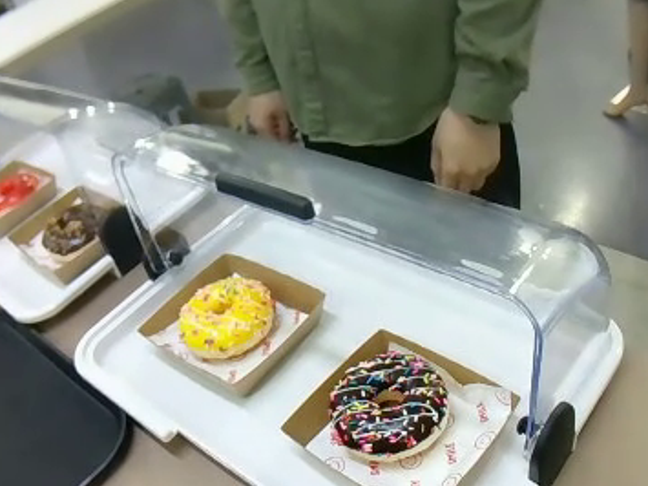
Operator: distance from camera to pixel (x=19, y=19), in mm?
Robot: Pixel (x=19, y=19) sits about 1836 mm away.
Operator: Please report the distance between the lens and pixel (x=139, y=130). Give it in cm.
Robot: Depth: 67.4 cm.
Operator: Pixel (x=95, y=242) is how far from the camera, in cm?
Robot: It's about 77.6 cm away.
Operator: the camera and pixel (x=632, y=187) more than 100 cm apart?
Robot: Yes
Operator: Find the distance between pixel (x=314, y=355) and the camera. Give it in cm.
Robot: Estimated at 59.7 cm.
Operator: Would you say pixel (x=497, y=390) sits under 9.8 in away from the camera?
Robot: No
